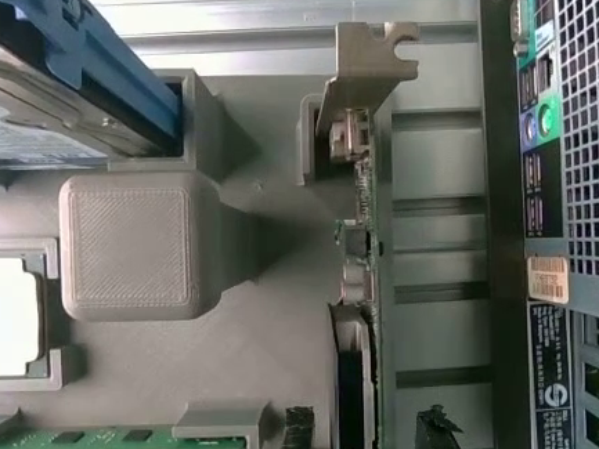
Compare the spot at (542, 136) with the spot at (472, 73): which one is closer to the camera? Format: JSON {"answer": "spot at (542, 136)"}
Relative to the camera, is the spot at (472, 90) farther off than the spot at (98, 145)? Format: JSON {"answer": true}
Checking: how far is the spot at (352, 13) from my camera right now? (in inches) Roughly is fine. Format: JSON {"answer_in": 10}
